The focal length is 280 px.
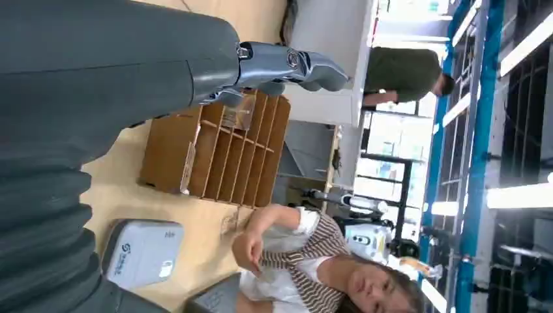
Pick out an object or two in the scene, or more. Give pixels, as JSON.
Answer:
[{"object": "sensor", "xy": [141, 251]}, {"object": "rack", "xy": [221, 147]}]

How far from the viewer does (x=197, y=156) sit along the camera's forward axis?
385 mm
